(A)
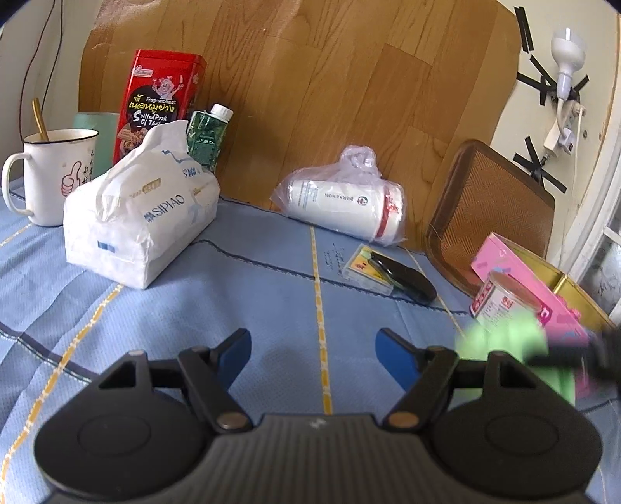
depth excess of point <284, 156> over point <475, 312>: 132 mm.
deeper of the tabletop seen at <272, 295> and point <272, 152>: Point <272, 152>.
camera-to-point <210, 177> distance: 280 mm.
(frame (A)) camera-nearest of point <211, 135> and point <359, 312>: Point <359, 312>.
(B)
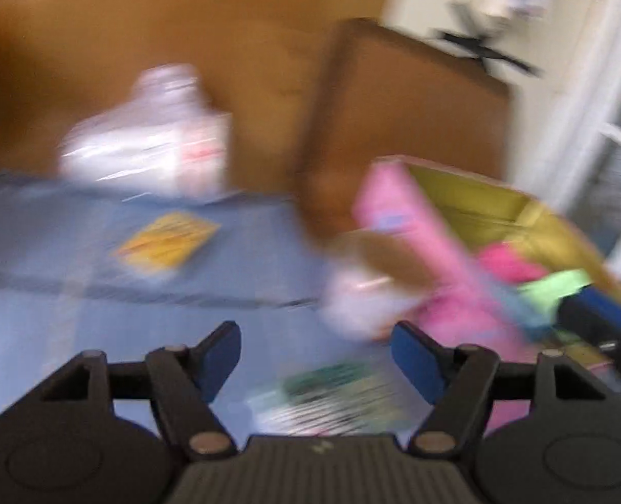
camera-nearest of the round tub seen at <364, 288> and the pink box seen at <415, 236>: The round tub.
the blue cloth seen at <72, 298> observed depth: 236 mm.
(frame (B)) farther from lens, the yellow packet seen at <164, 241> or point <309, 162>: Point <309, 162>.
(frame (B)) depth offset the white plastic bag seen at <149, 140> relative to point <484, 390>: 258 mm.
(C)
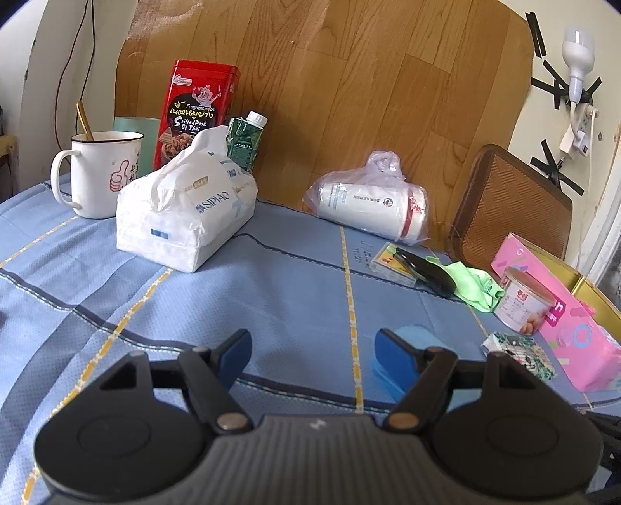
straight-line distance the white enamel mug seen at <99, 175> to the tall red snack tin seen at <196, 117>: 152 mm.
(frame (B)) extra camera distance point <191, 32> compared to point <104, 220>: 49 mm.
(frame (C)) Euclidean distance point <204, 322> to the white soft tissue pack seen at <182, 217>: 80 mm.
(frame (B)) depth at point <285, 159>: 471 mm.
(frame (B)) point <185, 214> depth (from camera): 348 mm.
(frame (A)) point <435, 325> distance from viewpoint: 271 mm.
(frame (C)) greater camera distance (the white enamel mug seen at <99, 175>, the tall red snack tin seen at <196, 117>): The tall red snack tin.
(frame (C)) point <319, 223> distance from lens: 408 mm.
